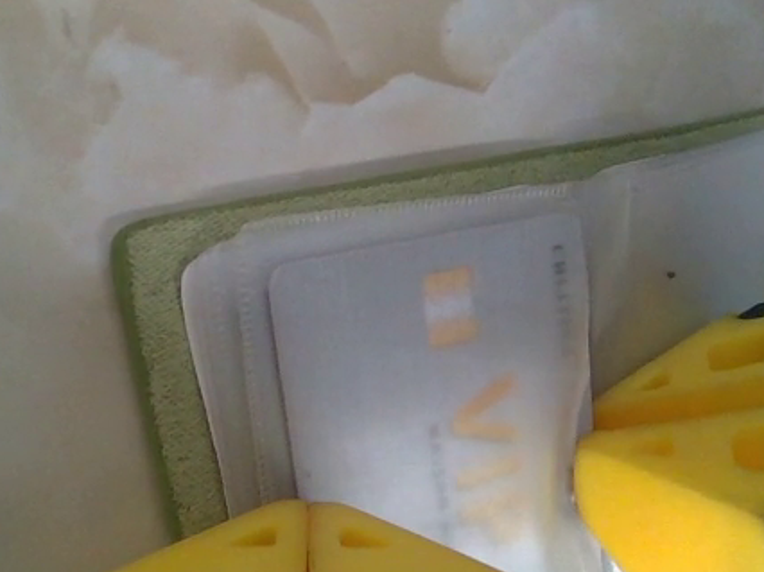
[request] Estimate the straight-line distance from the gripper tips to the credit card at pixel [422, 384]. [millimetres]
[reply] 28 mm
